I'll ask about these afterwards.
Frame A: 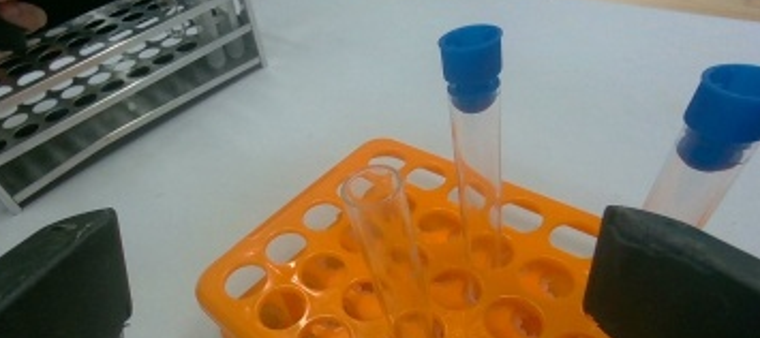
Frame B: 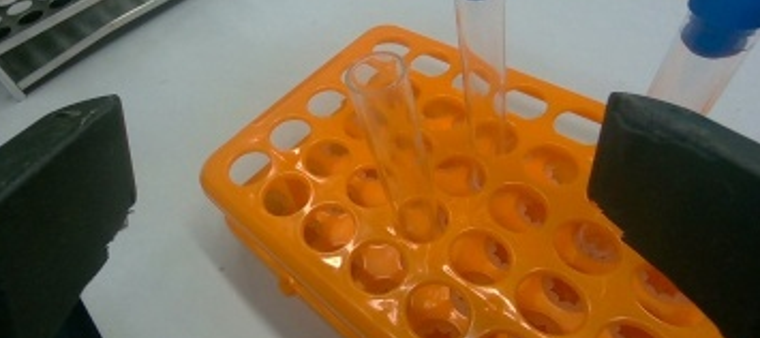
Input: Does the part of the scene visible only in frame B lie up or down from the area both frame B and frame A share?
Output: Down
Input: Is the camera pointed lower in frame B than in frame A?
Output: Yes
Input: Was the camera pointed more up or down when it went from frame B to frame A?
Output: Up
